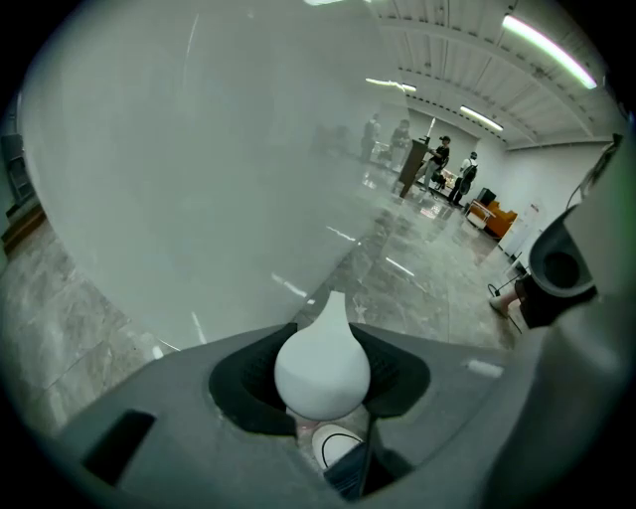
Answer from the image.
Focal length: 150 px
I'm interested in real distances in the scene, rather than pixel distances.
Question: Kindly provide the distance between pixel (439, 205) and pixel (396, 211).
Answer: 216.9 centimeters

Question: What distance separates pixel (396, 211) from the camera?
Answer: 132.1 centimeters

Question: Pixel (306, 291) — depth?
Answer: 41.3 centimeters

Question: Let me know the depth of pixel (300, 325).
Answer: 38.2 centimeters

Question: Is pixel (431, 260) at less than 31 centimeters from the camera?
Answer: No

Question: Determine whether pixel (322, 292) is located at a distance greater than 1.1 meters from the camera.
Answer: No

